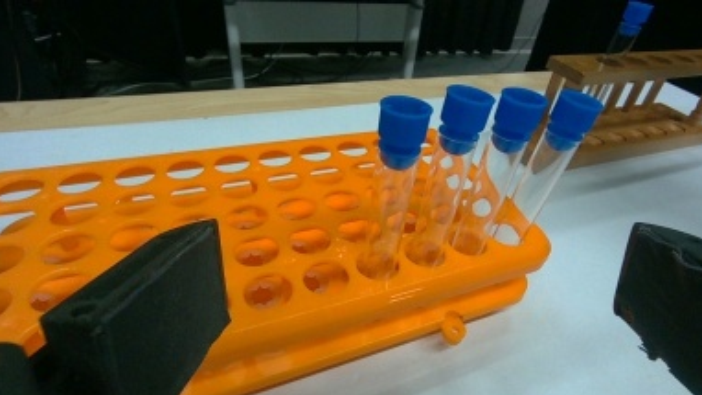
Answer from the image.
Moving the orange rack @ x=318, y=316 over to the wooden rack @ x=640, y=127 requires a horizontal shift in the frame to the right.
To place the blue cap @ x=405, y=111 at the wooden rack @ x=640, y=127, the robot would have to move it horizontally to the right in the image.
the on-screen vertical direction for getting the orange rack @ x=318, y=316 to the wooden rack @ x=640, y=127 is up
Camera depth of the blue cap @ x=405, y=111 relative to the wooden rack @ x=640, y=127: closer.
